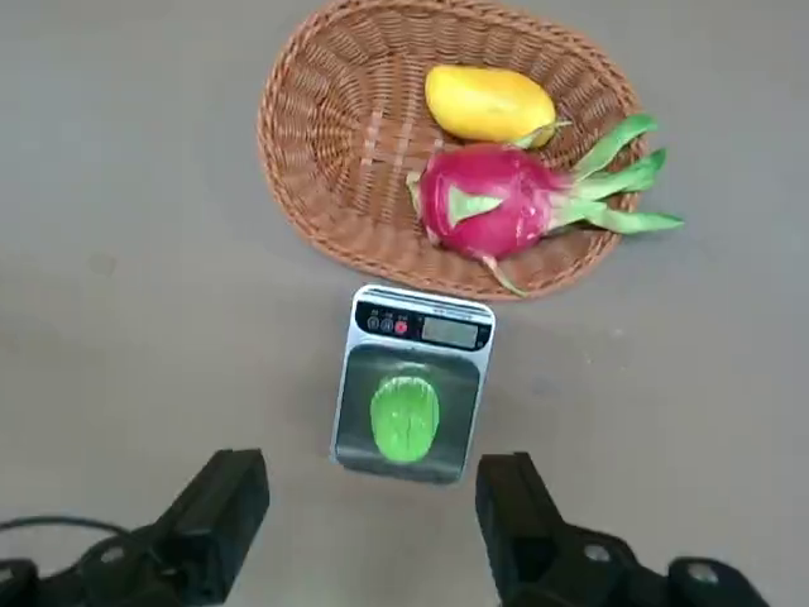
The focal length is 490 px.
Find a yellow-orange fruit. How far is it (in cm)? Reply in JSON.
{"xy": [487, 101], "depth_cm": 41.8}
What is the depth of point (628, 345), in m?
0.521
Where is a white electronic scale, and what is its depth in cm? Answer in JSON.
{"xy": [425, 330], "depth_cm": 50.4}
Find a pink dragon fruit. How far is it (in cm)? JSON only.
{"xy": [494, 201], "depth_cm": 36.9}
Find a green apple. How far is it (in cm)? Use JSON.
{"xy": [405, 415], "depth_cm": 43.8}
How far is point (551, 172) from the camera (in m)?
0.398
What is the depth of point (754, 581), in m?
0.562
